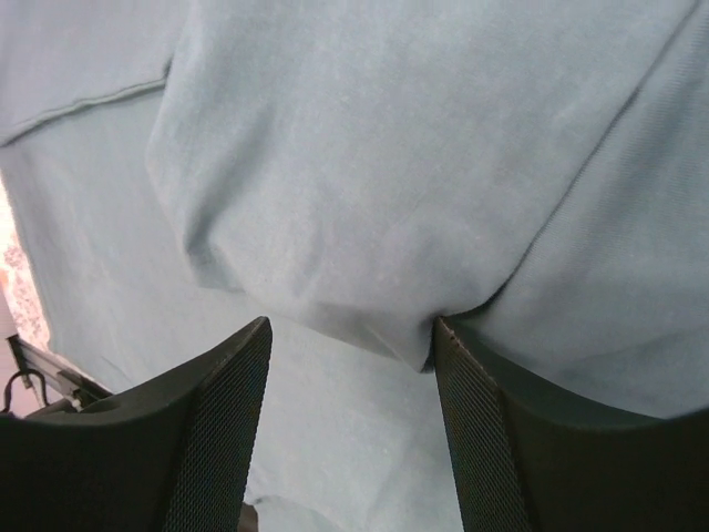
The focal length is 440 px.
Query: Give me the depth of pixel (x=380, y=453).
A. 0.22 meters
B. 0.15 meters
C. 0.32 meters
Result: A
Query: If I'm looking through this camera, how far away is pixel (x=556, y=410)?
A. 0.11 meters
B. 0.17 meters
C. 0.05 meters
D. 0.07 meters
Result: D
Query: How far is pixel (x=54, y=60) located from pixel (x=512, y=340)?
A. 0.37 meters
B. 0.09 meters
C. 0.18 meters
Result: A
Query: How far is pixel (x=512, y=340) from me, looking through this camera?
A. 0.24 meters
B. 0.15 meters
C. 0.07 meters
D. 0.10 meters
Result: B
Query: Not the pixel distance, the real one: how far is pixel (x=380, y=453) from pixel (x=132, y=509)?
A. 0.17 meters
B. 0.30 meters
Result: A
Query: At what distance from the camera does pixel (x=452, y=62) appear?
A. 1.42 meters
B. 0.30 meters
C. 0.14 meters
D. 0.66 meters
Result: C
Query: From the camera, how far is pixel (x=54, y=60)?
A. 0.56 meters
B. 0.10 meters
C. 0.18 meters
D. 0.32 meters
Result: D
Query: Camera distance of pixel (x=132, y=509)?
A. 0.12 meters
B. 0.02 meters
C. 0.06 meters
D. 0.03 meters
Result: C
